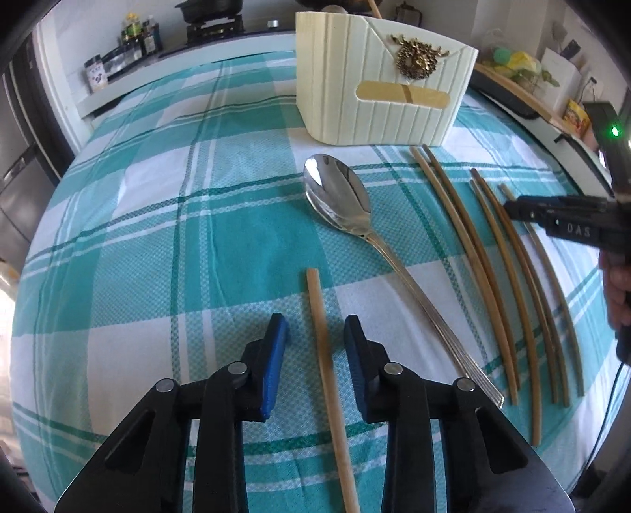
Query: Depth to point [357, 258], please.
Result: 0.147 meters.
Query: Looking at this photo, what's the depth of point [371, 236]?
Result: Depth: 0.154 meters.
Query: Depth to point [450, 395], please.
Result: Depth: 0.065 meters.
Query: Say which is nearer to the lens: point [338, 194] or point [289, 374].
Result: Point [289, 374] is closer.
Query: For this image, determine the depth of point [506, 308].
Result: That's 0.129 meters.
